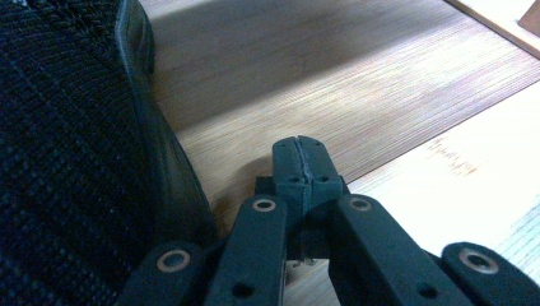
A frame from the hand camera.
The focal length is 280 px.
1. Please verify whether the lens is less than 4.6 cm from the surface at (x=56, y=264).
No.
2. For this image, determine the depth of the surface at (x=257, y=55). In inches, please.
Approx. 6.1 in.
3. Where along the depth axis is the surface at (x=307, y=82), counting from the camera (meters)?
Approx. 0.143 m.
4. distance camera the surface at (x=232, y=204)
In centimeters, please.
Approx. 11.0 cm.
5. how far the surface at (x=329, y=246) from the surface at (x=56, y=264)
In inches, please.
Approx. 2.7 in.
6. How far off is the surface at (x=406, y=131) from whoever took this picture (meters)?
Approx. 0.125 m.
